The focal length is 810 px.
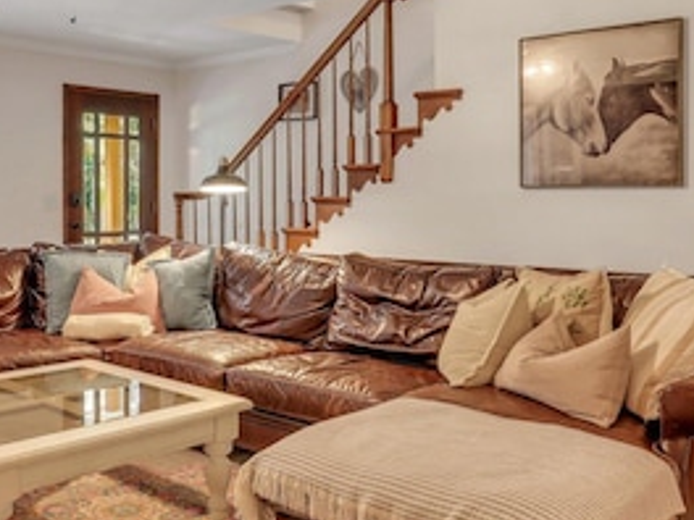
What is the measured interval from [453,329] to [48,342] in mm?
2041

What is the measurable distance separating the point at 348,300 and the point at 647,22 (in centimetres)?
191

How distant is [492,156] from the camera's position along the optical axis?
443cm

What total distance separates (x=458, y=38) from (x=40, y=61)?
375cm

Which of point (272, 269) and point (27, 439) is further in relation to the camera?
point (272, 269)

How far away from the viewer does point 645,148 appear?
156 inches

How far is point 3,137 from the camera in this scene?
20.3ft

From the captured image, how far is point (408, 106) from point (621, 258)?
100 inches

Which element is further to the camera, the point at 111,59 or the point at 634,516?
the point at 111,59

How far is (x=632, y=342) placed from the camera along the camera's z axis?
2.96 metres

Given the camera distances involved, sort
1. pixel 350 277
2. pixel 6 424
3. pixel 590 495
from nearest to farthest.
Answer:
pixel 590 495
pixel 6 424
pixel 350 277

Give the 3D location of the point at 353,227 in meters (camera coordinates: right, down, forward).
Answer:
(0.02, -0.21, 4.96)

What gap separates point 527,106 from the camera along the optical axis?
4267 mm

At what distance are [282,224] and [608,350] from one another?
151 inches

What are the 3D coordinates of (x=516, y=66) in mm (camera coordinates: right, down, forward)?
(869, -1022, 4307)

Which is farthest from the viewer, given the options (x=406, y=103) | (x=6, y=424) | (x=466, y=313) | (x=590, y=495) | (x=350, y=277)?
(x=406, y=103)

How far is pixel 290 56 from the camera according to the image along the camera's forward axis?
6.88 metres

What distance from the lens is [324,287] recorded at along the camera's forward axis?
4.18 metres

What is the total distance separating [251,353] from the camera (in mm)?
3826

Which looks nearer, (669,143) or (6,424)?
(6,424)

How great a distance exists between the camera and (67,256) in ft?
14.5

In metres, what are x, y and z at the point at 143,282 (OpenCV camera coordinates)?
(-1.14, 0.12, 4.38)

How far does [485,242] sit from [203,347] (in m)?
1.63
